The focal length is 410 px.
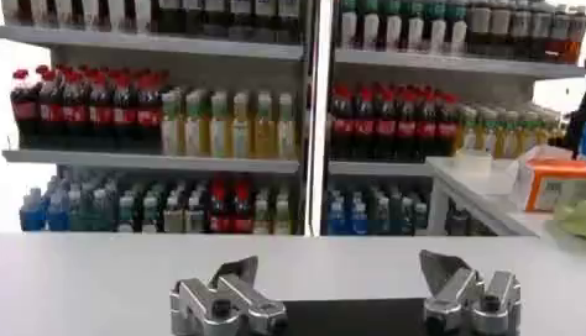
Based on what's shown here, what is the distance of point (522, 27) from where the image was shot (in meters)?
1.292

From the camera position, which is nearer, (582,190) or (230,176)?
(582,190)

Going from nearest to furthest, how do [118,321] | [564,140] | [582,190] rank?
[118,321]
[582,190]
[564,140]

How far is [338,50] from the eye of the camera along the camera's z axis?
1257 mm

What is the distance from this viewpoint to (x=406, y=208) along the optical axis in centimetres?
138.3

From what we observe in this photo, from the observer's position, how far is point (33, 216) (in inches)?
54.10

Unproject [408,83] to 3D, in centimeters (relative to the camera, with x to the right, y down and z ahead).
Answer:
(46.0, -33.4, 158.9)

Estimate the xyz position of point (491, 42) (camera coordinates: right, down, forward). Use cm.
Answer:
(66.8, -42.1, 132.0)

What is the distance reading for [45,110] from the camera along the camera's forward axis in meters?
1.307

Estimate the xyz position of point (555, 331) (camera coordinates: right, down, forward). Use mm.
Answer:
(269, 168, 388)

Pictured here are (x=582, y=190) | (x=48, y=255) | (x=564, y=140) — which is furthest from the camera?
(x=564, y=140)

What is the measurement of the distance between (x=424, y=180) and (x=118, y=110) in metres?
1.097

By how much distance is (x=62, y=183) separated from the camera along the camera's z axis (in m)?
1.512

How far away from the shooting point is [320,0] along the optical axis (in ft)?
3.632

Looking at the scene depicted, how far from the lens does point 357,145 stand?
4.488 feet

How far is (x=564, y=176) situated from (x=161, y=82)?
1196 mm

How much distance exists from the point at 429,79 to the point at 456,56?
29.0cm

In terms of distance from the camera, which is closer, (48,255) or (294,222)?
(48,255)

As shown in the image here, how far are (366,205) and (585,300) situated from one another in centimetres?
100.2

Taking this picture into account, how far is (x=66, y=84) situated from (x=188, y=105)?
367 millimetres

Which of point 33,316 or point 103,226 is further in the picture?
point 103,226

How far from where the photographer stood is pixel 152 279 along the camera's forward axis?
475 millimetres

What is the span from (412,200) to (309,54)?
63.7 cm
